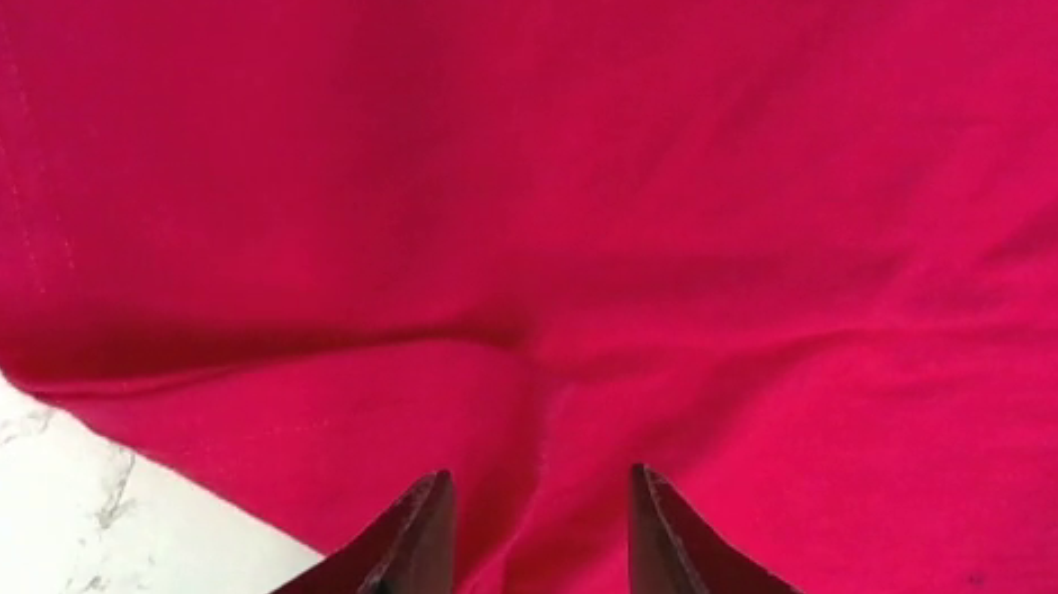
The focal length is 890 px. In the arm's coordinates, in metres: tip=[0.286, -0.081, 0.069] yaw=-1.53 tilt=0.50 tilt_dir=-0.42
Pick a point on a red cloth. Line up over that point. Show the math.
Red cloth: at (604, 136)
Spot straight below the gripper: (479, 367)
Offset right in the picture ~ 0.029 m
Offset up in the picture ~ 0.049 m
Picture right, in the arm's axes = (cos(yaw), sin(yaw)) = (cos(-1.53), sin(-1.53)) = (0.041, -0.999)
Picture up, in the arm's axes = (-sin(yaw), cos(yaw)) = (0.999, 0.041)
Move = offset right * picture right + offset up * picture up = 0.029 * (0.041, -0.999) + 0.049 * (0.999, 0.041) = (0.050, -0.027) m
New position = tip + move = (0.286, -0.081) + (0.050, -0.027) = (0.336, -0.108) m
Length of the move = sqrt(0.050**2 + (-0.027)**2) = 0.057 m
Lined up before the move (within 0.02 m)? 0.057 >= 0.02, so no
